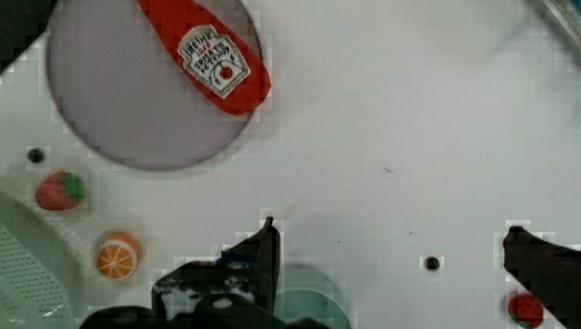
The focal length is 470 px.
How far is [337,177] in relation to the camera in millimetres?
556

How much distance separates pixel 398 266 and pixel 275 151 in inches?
7.69

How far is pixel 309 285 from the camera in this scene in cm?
54.0

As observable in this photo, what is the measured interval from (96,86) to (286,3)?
23.6 cm

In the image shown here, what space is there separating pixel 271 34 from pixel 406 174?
0.23m

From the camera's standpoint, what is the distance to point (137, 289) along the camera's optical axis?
1.826 feet

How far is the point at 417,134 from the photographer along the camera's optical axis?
1.830 ft

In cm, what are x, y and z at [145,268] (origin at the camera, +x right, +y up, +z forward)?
(-16.8, -12.0, 55.5)

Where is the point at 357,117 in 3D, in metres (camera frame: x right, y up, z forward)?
(0.079, 0.055, 0.557)

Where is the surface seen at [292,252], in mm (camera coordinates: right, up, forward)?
(3, -102, 551)

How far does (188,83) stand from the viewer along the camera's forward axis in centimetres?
54.1

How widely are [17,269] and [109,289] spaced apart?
0.330 ft

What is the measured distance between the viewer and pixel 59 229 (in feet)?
1.84

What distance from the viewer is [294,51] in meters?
0.56

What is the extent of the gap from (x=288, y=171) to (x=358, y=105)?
11.5 centimetres

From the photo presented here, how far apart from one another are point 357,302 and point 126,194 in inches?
11.55

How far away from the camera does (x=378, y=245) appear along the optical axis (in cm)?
55.2

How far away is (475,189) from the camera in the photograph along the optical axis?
0.55 meters
